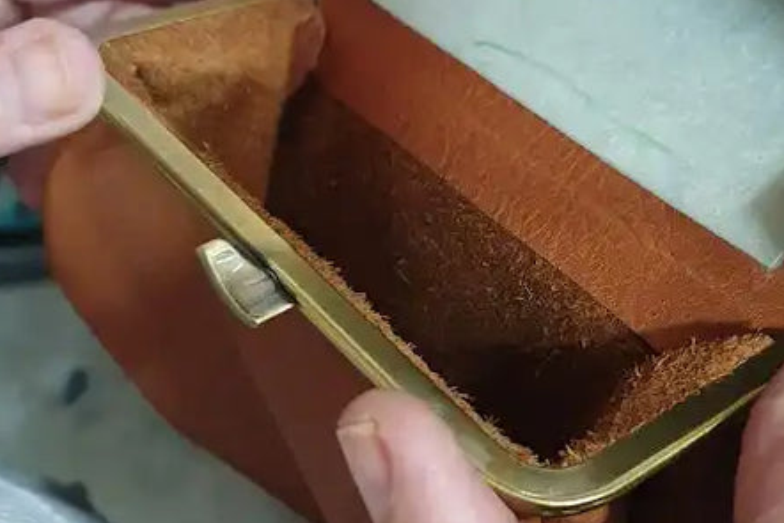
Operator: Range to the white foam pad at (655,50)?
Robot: It's about 0.41 m away.
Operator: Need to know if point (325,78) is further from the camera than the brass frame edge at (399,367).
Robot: yes
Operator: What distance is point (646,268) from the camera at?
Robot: Depth: 0.39 m.
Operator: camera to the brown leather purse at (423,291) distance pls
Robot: 0.42 m.
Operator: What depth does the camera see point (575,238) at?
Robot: It's 0.40 m away.
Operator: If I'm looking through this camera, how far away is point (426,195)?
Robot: Roughly 0.42 m.
